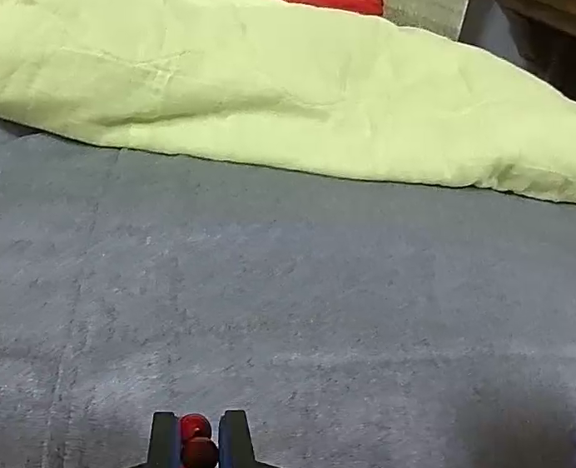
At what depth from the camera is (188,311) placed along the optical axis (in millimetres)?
241

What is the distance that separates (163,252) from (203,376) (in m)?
0.087

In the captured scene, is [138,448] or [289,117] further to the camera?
[289,117]

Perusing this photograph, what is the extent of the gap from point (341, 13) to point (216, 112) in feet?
0.643

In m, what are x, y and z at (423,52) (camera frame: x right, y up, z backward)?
(0.139, 0.181, -0.477)

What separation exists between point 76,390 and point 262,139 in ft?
0.818

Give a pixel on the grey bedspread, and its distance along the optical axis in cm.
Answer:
[275, 291], 26.8 cm

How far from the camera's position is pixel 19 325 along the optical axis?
207mm

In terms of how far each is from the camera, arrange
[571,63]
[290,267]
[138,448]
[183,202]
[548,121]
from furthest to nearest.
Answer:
[571,63]
[548,121]
[183,202]
[290,267]
[138,448]

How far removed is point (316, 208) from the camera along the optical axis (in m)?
0.350

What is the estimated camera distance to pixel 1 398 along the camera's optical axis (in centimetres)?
17.3

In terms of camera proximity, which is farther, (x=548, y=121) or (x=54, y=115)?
(x=548, y=121)

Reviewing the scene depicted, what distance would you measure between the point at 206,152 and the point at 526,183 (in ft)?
1.000

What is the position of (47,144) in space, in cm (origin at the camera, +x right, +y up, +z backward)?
(-17.6, 7.1, -34.9)

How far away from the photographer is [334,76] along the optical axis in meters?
0.419

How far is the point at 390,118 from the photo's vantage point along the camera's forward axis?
42.6 cm

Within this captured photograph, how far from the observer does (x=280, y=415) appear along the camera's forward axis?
0.202 meters

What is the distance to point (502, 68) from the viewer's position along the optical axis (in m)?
0.485
